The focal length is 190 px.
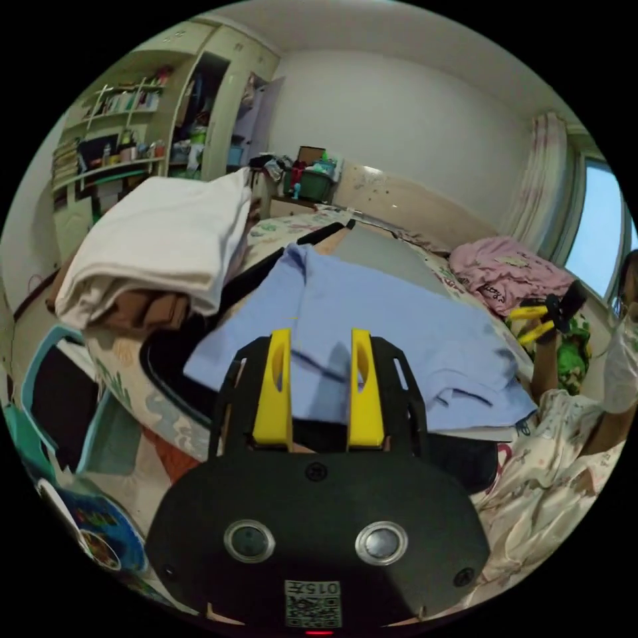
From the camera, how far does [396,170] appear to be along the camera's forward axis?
1.38m

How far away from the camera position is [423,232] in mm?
1575

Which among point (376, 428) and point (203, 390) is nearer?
point (376, 428)

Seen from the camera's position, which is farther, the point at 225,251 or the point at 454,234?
the point at 454,234

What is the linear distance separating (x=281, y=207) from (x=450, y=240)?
1.71 m

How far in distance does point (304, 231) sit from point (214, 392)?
623 mm

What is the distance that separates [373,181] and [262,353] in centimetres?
211.9

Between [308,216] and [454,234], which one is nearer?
[308,216]

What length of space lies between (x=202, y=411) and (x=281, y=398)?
10.4 centimetres

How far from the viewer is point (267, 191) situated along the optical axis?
1549 mm

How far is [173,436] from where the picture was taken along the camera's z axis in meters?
0.16

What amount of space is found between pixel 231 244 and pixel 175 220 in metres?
0.08

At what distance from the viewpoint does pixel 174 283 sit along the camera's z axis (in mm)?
121

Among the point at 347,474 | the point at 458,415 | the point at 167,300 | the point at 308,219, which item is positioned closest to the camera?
the point at 347,474

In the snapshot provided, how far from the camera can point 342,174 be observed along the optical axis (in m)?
1.55

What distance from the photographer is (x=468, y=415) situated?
0.17 metres

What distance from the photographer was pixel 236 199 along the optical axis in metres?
0.25

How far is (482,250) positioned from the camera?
851 mm

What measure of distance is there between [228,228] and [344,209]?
5.964ft

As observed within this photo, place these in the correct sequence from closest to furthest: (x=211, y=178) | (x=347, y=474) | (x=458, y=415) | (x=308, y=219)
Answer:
(x=347, y=474) → (x=458, y=415) → (x=308, y=219) → (x=211, y=178)

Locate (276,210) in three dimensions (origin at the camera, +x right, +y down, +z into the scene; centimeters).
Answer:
(-40.9, -107.0, 150.1)

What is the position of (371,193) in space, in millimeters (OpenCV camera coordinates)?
(506, -1350, 1569)

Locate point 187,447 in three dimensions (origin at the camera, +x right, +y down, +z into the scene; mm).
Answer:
(-156, 141, 157)
